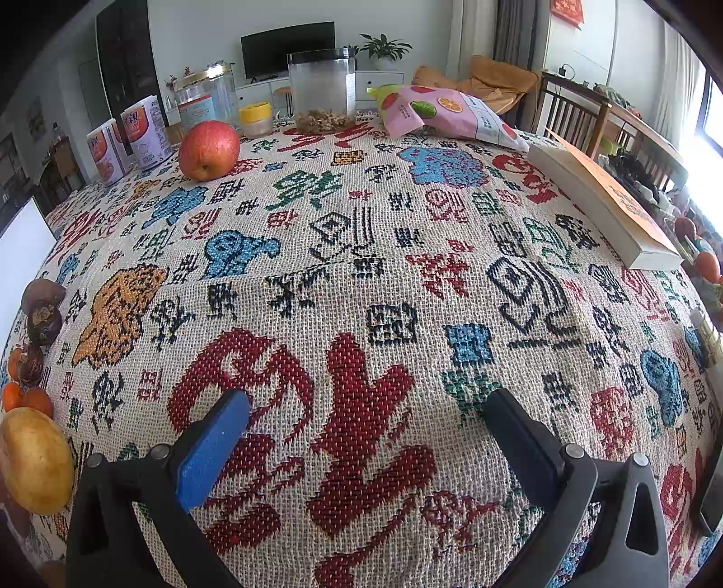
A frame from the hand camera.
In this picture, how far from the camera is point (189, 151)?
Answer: 195 mm.
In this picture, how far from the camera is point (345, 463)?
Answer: 96 mm.
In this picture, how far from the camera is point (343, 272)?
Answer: 137 mm.
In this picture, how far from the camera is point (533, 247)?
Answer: 166 mm.
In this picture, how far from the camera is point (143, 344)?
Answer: 125 mm.
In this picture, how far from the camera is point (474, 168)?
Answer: 236 mm.
